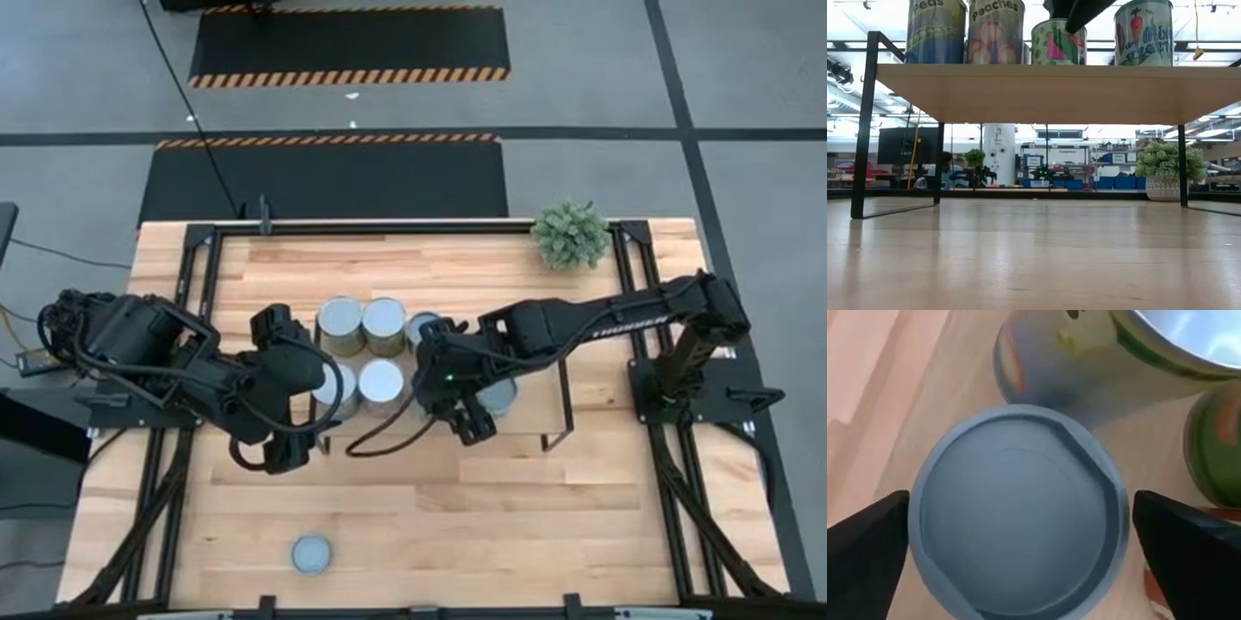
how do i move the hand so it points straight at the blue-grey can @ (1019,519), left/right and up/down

Left by 0.3 centimeters and down by 0.5 centimeters

